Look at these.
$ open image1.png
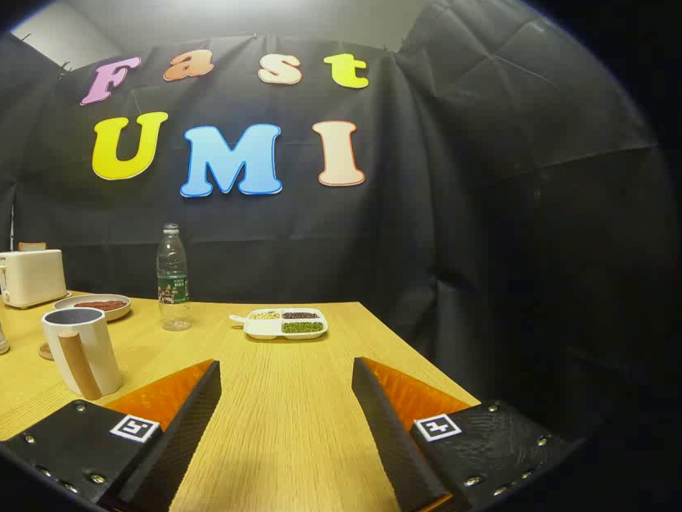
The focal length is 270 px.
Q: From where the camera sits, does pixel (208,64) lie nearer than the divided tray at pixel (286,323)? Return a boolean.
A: false
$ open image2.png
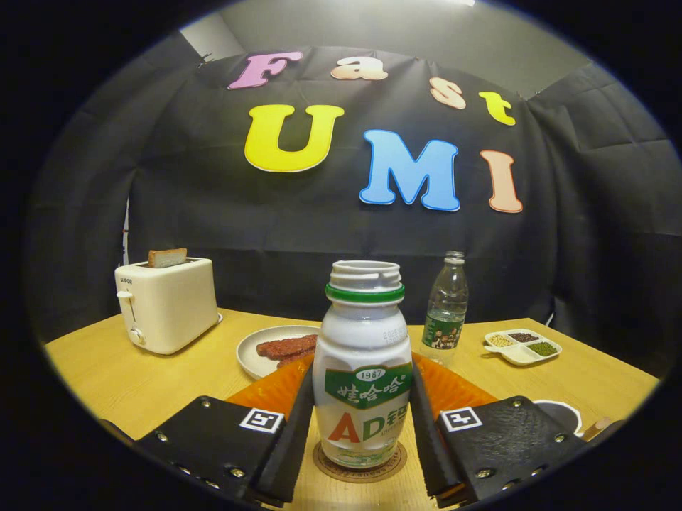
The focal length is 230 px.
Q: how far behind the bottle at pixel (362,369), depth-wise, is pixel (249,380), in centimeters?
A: about 14.9 cm
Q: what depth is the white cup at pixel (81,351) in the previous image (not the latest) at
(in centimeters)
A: about 15.5 cm
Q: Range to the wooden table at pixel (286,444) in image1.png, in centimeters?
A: about 17.0 cm
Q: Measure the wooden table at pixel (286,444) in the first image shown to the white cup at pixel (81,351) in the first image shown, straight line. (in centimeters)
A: about 22.6 cm
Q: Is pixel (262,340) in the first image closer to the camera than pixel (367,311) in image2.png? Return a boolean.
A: false
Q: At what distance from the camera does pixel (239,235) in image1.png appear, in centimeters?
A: about 80.7 cm
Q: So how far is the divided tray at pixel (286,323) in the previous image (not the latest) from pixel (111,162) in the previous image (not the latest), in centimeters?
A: about 93.7 cm
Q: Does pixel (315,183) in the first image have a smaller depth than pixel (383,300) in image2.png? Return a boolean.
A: false
